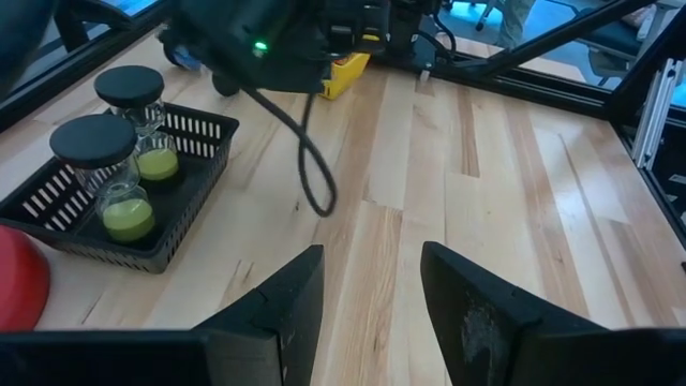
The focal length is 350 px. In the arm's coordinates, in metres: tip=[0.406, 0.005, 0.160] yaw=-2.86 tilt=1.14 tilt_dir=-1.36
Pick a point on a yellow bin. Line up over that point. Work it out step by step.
Yellow bin: pixel (348, 68)
Going straight down, the gripper lands: below the picture
Gap right in the picture ≈ 0.010 m
Gap up in the picture ≈ 0.370 m
Picture right, in the arm's axes = (cos(yaw), sin(yaw)) = (cos(-2.86), sin(-2.86)) = (-0.961, -0.278)
Picture up, in the arm's axes = (-sin(yaw), cos(yaw)) = (0.278, -0.961)
Move = gap right × picture right + gap up × picture up = 0.010 × (-0.961, -0.278) + 0.370 × (0.278, -0.961) = (0.093, -0.358) m
New position = tip + move = (0.406, 0.005) + (0.093, -0.358) = (0.499, -0.353) m
Length of the move = √(0.093² + (-0.358)²) = 0.370 m
Lined up before moving (within 0.02 m)? 0.370 ≥ 0.02, so no
